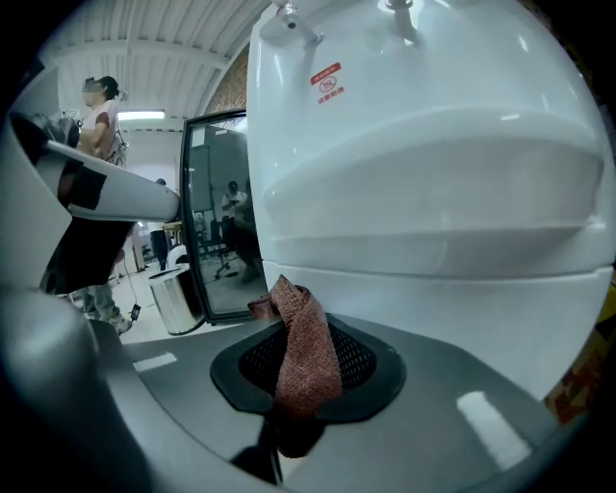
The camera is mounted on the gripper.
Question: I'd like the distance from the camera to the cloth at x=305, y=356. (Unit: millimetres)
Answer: 63 millimetres

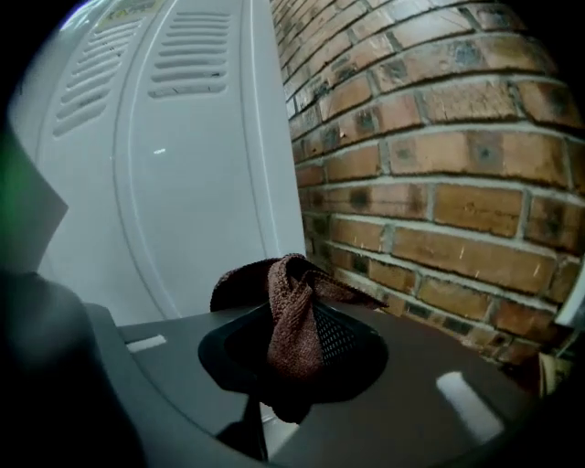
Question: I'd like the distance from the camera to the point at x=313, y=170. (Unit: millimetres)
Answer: 286 millimetres

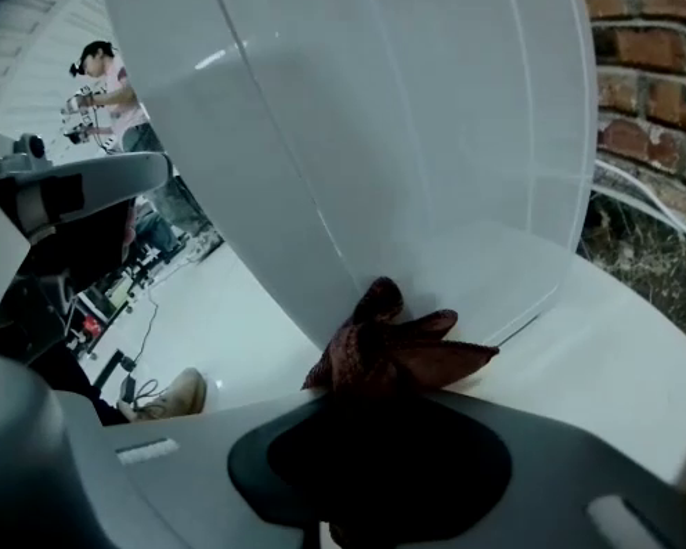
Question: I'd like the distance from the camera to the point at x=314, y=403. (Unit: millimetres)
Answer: 78 millimetres

